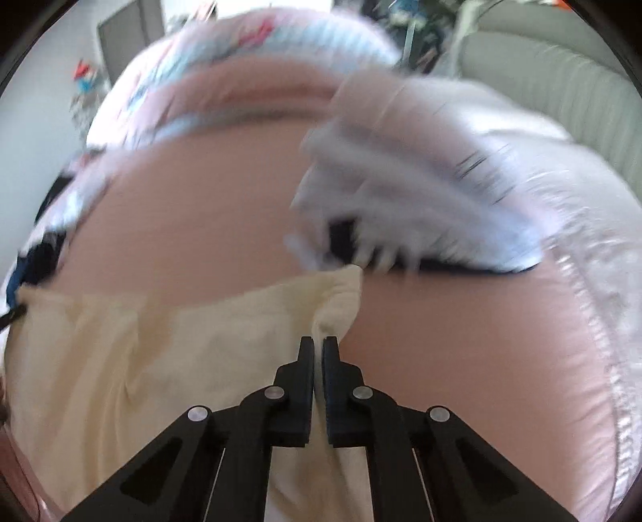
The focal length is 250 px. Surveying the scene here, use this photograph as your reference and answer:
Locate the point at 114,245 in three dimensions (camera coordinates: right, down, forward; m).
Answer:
(-0.271, -0.043, 0.242)

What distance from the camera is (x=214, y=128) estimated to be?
48.8 centimetres

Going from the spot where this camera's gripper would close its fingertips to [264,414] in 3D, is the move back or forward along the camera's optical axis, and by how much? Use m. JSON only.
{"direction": "back", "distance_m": 0.062}

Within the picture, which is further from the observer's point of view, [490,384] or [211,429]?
[490,384]

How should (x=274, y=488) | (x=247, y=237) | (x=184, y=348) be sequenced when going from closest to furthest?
(x=274, y=488) < (x=184, y=348) < (x=247, y=237)

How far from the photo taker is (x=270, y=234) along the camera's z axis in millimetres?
217

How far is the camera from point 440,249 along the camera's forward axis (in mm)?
169

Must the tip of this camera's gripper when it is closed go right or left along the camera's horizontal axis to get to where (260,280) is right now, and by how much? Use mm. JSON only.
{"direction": "left", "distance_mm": 46}

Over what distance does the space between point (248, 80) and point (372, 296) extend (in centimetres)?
58.5

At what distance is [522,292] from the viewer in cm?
15.4

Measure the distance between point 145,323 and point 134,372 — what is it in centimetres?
4.4

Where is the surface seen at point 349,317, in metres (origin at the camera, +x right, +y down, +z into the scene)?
(0.017, 0.023, 0.144)

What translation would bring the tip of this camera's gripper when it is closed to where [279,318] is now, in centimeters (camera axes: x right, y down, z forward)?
(-2.8, -1.1, 2.8)

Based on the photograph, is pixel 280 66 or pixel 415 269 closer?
pixel 415 269

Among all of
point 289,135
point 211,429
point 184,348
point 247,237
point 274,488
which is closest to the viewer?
point 211,429

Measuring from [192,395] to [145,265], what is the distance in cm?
15.6

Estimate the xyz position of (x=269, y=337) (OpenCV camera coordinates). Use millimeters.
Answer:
(-32, 37, 150)

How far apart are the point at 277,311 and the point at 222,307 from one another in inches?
1.73

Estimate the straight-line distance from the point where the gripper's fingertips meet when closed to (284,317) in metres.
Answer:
0.039

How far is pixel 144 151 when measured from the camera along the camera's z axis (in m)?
0.498

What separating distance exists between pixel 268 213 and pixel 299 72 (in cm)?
43.2

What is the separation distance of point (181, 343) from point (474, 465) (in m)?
0.179

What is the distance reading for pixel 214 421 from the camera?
0.223 feet

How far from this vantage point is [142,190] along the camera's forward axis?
331 mm

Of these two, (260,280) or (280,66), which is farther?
(280,66)

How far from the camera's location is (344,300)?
0.493 ft

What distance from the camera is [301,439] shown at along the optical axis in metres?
0.066
